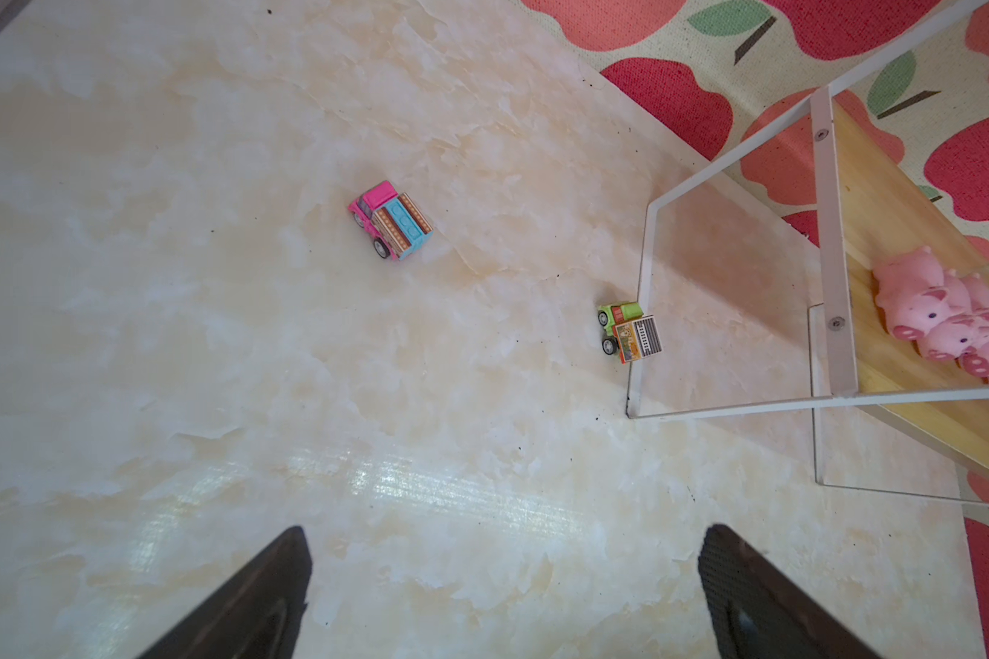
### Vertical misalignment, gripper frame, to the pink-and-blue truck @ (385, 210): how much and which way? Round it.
Up by 0.03 meters.

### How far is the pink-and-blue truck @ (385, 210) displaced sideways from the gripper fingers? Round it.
Left by 0.07 meters.

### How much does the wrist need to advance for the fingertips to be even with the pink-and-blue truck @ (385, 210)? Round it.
0.18 meters.

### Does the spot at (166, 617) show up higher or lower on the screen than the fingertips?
Lower.

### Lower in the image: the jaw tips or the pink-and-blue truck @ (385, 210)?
The jaw tips.

